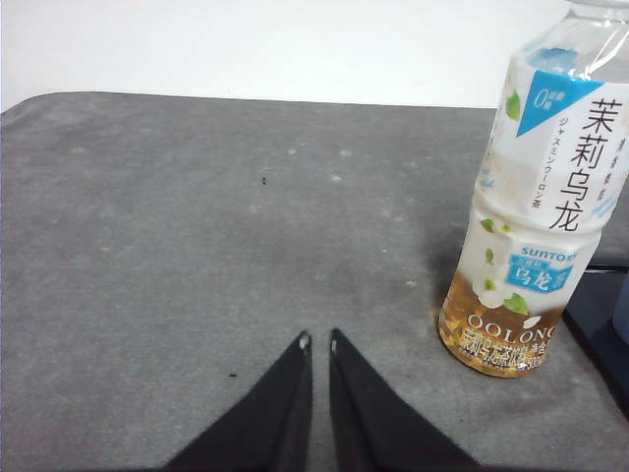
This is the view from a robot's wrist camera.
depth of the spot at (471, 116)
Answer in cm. 67.4
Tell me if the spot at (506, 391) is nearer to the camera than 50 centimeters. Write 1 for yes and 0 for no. 1
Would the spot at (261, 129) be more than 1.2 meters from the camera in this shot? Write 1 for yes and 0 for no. 0
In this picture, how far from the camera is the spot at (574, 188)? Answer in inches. 7.6
